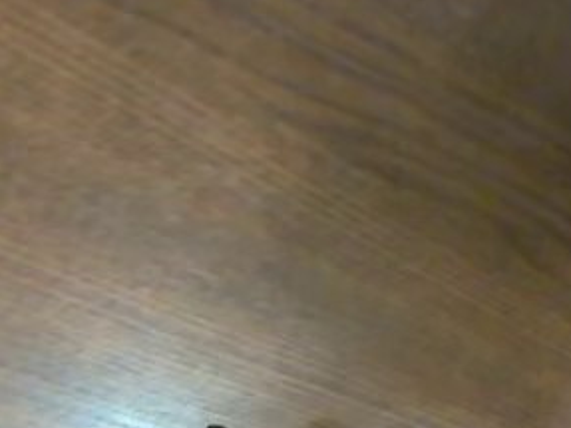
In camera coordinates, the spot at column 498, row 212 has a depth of twenty-one centimetres.
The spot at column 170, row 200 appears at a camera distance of sixteen centimetres.
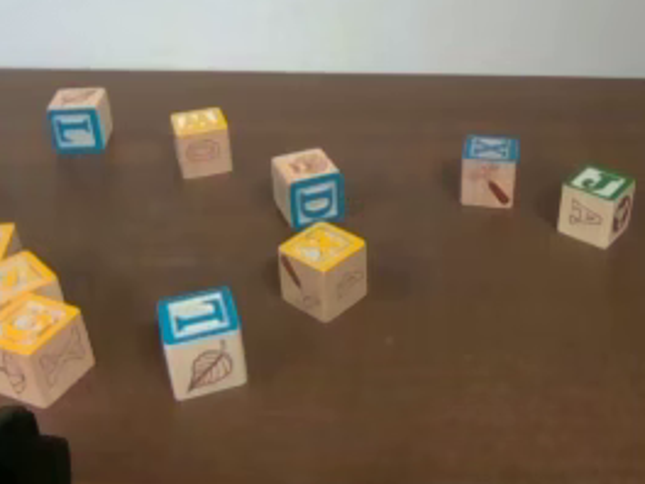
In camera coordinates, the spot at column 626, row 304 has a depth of thirty-seven centimetres.
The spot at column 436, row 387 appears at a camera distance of thirty-four centimetres.
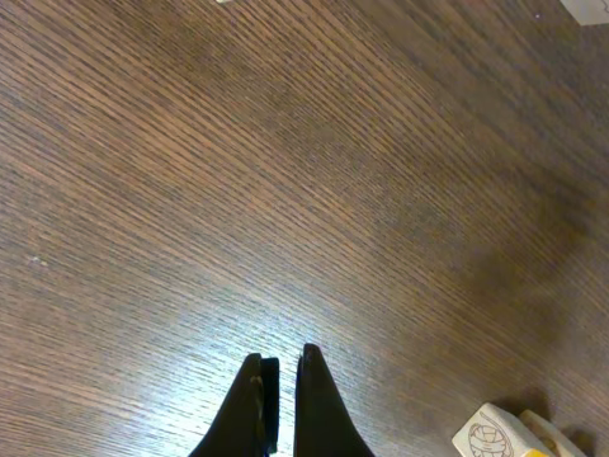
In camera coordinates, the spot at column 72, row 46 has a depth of eleven centimetres.
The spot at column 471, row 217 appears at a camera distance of eighteen centimetres.
